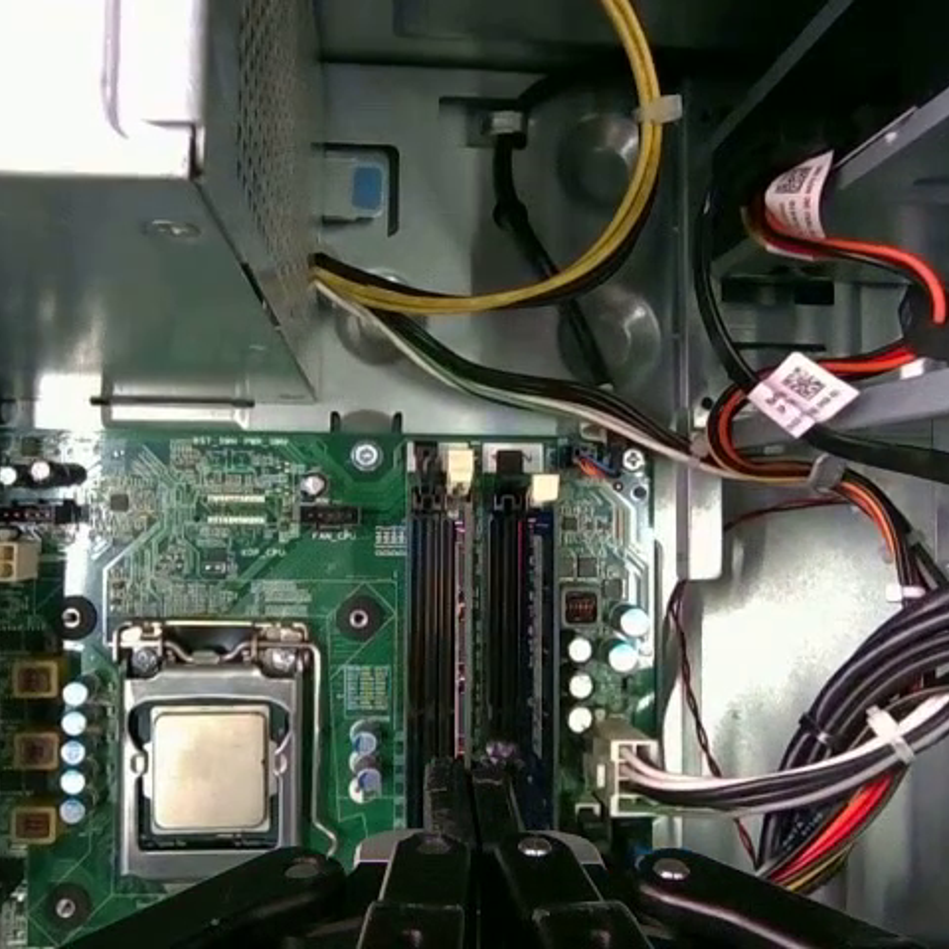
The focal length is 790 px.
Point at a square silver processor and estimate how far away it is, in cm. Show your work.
Pixel: (210, 750)
Opposite edges: (209, 706), (209, 833)
Size in the image = 833 - 706 = 127 px
True size ≈ 3.3 cm
Depth = focal length · true size / size in the image = 790 · 3.3 / 127 = 20.5 cm
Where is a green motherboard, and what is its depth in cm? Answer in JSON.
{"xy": [113, 663], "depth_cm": 20.4}
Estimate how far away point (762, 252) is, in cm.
20.5
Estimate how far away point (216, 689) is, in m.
0.202
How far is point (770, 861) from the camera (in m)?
0.168
